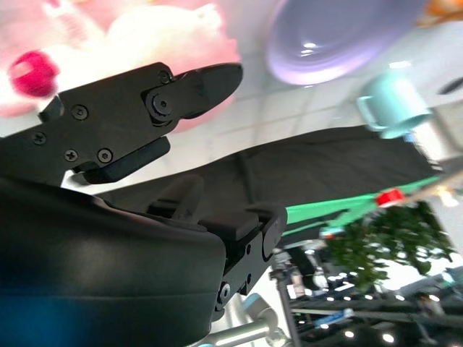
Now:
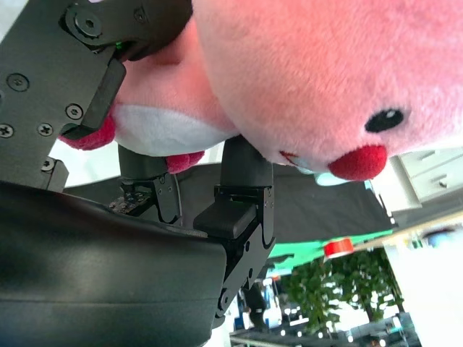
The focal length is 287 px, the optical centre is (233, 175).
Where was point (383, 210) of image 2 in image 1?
[426, 160]
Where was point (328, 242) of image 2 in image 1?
[379, 194]
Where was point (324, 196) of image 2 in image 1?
[371, 154]
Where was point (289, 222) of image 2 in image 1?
[343, 180]
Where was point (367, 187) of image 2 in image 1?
[408, 141]
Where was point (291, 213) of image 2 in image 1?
[344, 172]
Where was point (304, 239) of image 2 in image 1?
[358, 193]
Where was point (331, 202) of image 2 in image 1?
[378, 158]
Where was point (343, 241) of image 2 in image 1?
[392, 192]
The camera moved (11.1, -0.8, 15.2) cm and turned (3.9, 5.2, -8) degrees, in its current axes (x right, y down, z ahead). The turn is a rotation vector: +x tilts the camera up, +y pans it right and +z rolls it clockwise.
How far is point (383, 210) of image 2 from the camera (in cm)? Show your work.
In image 1: (426, 160)
Lens distortion: small
With the camera's turn undone = (426, 160) rotated by (-3.9, -5.2, 8) degrees = (389, 204)
Disparity in x = 389 - 383 = 6 px, too small to triangulate
Depth by eye: about 94.9 cm
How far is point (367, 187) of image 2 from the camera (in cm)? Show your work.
In image 1: (408, 141)
Lens distortion: small
With the camera's turn undone = (408, 141) rotated by (-3.9, -5.2, 8) degrees = (375, 183)
Disparity in x = 375 - 367 = 8 px, too small to triangulate
Depth by eye: about 96.5 cm
